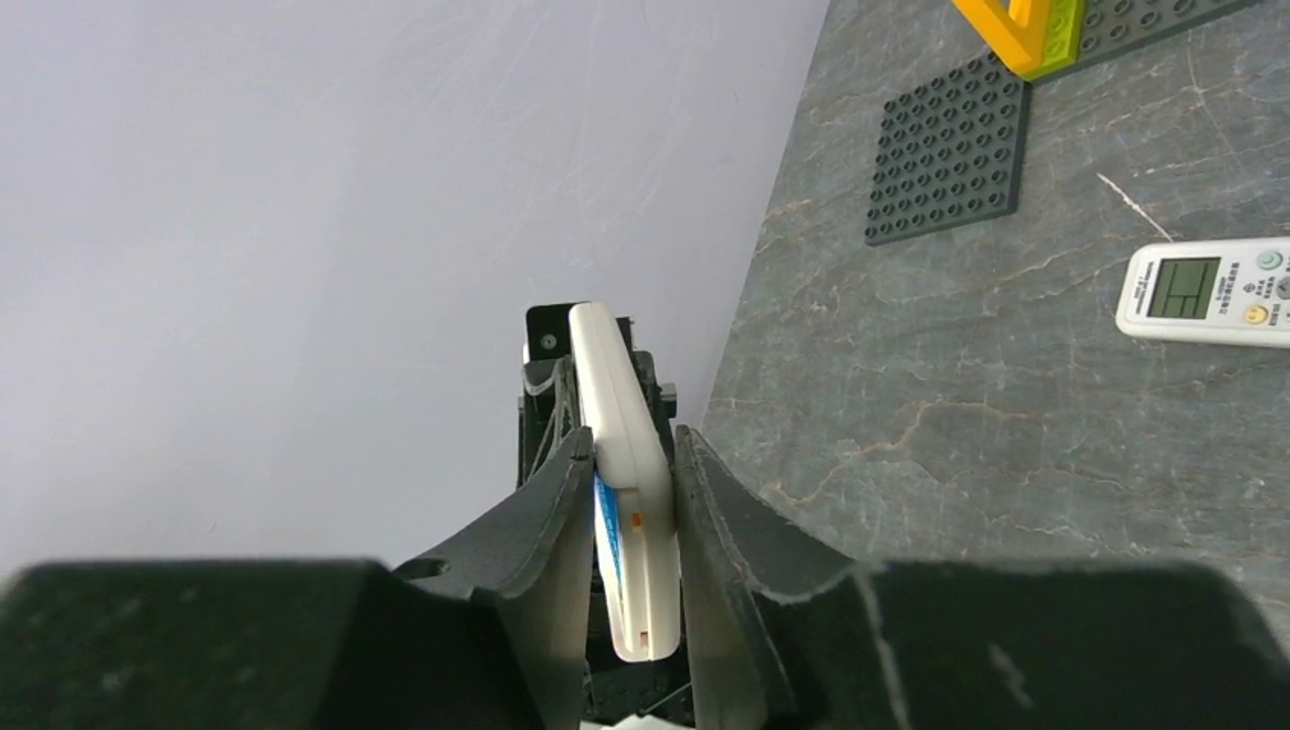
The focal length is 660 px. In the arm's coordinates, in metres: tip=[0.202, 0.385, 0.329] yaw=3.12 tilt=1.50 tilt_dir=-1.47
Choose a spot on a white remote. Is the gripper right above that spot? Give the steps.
White remote: pixel (1207, 288)
Going straight down, the gripper lands at: (1284, 591)
Gap right in the picture ≈ 0.034 m (measured parallel to the ground, though from here the point appears left of the landing spot)
Gap up in the picture ≈ 0.132 m
Picture right, in the arm's axes = (cos(yaw), sin(yaw)) = (cos(3.12), sin(3.12)) = (-1.000, 0.022)
Picture up, in the arm's axes = (-sin(yaw), cos(yaw)) = (-0.022, -1.000)
Move = gap right · picture right + gap up · picture up = 0.034 · (-1.000, 0.022) + 0.132 · (-0.022, -1.000) = (-0.037, -0.131) m
Target = tip + move = (0.202, 0.385) + (-0.037, -0.131) = (0.165, 0.254) m
Length of the move = √((-0.037)² + (-0.131)²) = 0.136 m
Lined up (within 0.02 m)? 0.136 ≥ 0.02, so no
